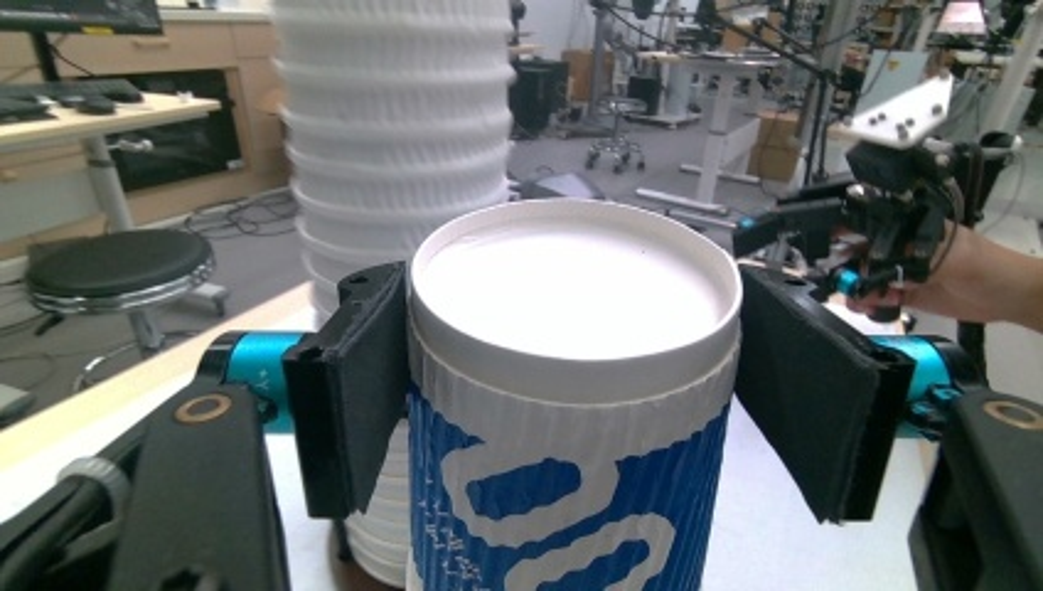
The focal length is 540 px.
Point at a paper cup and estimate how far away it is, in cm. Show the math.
Position in the image: (574, 296)
Endpoints: (412, 395), (729, 395)
Span in pixels = 729 − 412 = 317 px
Actual span ≈ 4.7 cm
Depth = focal length × actual span / span in pixels = 540 × 4.7 / 317 = 8.0 cm
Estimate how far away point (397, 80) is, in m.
0.15
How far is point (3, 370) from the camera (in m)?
1.39
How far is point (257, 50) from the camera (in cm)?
251.0
